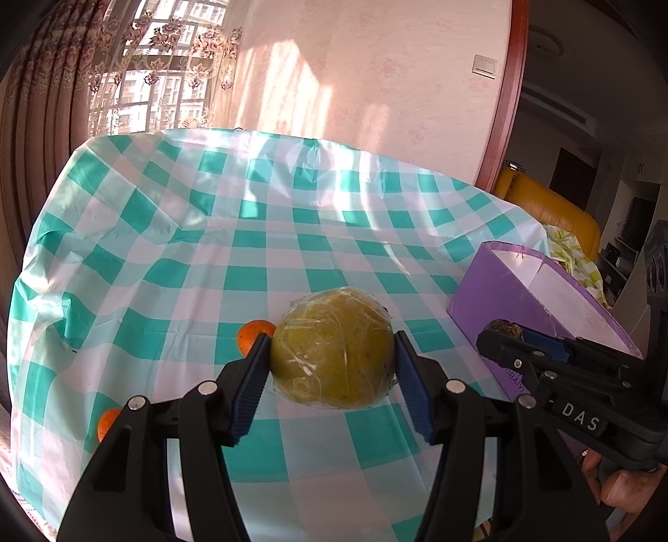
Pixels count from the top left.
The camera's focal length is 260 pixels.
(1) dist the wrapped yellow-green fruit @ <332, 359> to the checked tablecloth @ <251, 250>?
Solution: 13.1 inches
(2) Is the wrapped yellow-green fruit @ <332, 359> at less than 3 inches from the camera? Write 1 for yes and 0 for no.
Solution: 0
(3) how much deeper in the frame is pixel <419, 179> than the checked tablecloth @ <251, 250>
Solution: 9.7 inches
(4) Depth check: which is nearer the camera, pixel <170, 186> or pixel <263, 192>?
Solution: Pixel <170, 186>
